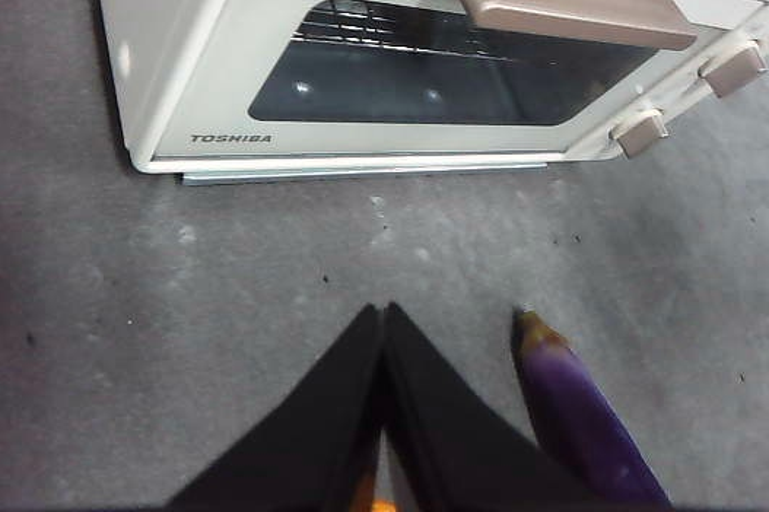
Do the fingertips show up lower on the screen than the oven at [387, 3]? Yep
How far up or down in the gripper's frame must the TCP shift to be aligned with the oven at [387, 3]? 1.5 in up
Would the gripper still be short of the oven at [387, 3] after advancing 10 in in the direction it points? Nope
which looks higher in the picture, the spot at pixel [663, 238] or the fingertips The spot at pixel [663, 238]
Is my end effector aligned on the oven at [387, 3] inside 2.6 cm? Nope
